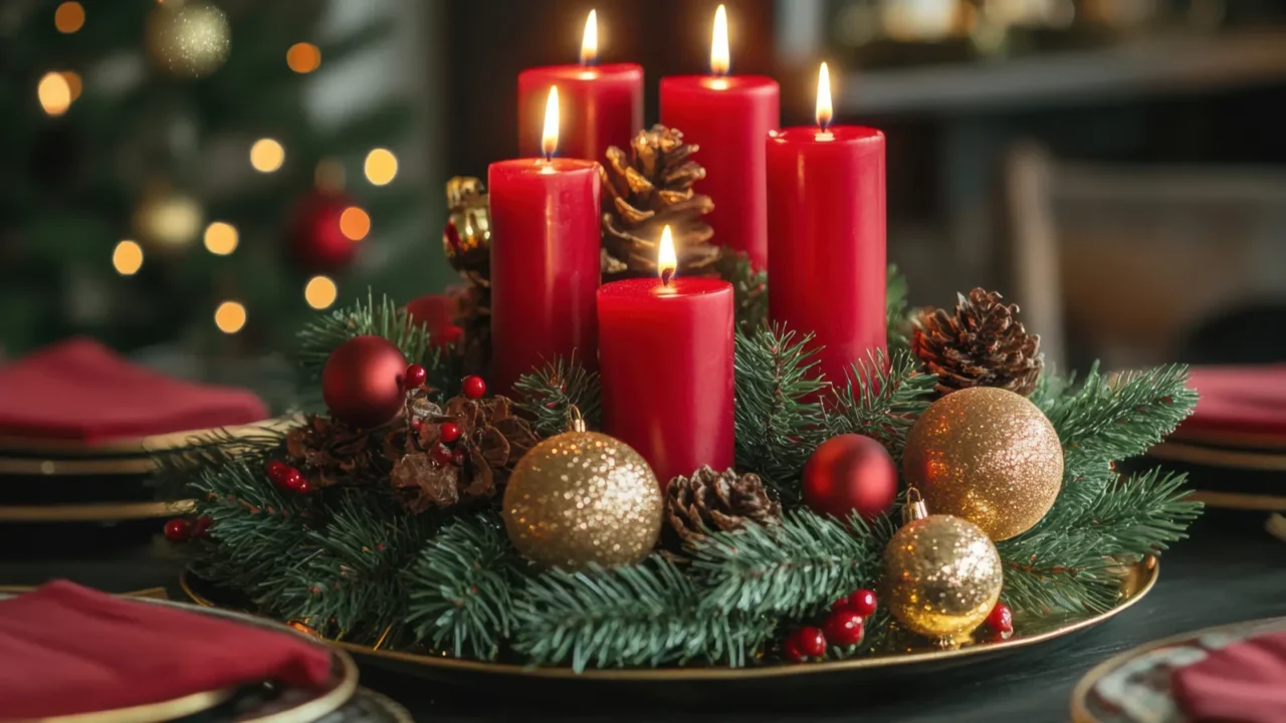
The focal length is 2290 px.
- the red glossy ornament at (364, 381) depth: 114 centimetres
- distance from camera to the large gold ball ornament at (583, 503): 102 centimetres
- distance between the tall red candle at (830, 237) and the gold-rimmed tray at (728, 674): 26 centimetres
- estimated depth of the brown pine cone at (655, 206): 118 centimetres
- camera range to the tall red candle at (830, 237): 114 centimetres
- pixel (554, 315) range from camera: 114 centimetres
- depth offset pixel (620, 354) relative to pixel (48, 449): -27 centimetres
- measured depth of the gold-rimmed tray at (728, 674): 98 centimetres
